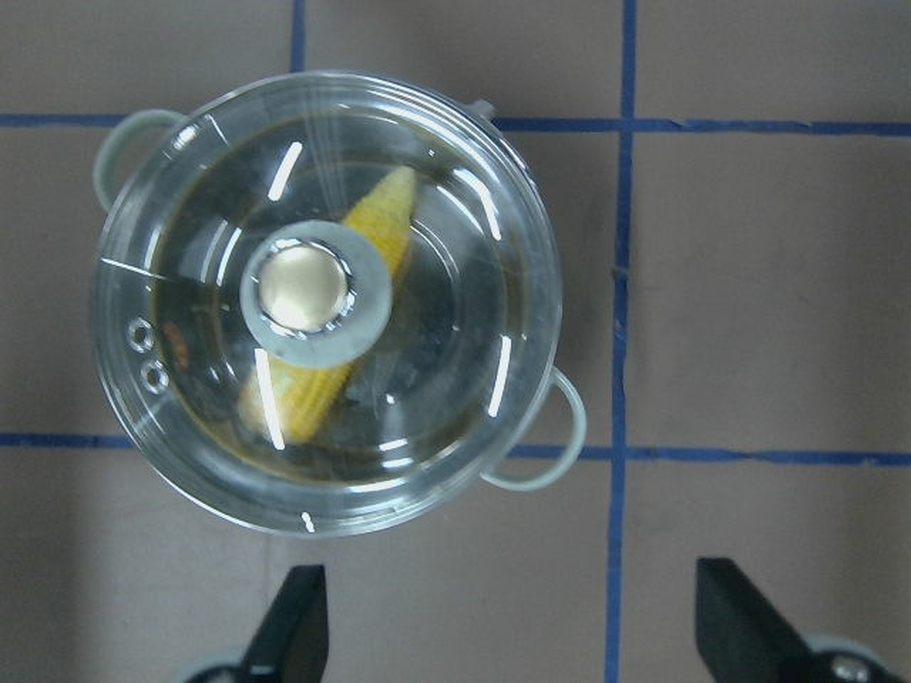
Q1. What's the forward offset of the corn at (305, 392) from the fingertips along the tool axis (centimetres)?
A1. 22.8 cm

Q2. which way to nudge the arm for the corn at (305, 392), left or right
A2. left

